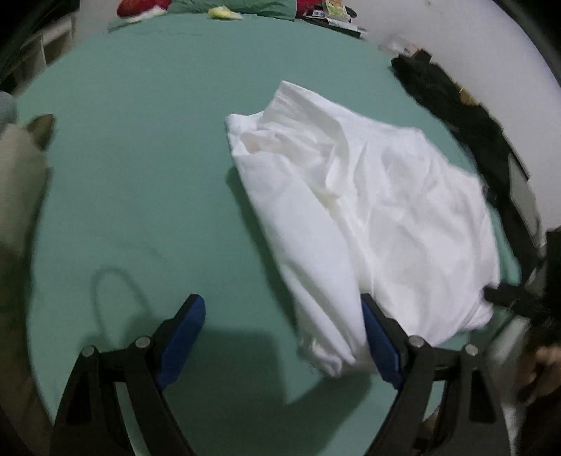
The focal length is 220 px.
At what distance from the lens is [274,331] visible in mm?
123

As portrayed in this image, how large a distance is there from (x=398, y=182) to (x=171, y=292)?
17.8 centimetres

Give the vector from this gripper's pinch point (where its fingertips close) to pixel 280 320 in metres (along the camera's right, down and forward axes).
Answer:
(0.001, 0.015, -0.004)

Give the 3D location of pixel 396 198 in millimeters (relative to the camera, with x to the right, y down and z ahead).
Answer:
(86, -31, 140)

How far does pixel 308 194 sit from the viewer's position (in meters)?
0.111

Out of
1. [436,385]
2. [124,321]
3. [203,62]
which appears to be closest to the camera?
[124,321]

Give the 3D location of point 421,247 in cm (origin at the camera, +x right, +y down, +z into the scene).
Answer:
(9.5, 0.5, 12.2)

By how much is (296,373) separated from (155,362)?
0.286ft

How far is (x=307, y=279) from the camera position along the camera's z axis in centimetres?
9.8

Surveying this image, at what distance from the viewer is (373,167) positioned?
0.141 metres

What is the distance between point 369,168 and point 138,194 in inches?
6.70

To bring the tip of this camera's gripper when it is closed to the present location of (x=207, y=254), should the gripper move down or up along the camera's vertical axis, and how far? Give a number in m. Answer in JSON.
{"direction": "up", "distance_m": 0.025}

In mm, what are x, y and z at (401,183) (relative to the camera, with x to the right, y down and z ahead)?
(96, -44, 146)

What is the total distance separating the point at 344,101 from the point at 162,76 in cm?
26.1

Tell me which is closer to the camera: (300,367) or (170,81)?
(300,367)

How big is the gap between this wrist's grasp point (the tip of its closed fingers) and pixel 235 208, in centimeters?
6.6

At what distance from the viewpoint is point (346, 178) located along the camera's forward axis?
0.132m

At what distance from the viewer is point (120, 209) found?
12.6 centimetres

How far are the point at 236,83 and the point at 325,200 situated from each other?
0.202 meters

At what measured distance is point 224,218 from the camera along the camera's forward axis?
0.143 m

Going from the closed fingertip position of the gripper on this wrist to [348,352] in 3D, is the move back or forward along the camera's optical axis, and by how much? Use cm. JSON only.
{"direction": "back", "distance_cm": 3.8}

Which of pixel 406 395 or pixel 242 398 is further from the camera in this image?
pixel 242 398

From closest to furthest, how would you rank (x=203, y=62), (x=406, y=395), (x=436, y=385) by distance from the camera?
(x=406, y=395)
(x=436, y=385)
(x=203, y=62)

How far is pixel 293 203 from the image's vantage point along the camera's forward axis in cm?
11.0

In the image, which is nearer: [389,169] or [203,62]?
[389,169]

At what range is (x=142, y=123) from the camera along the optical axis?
0.529 feet

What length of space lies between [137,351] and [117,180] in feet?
0.453
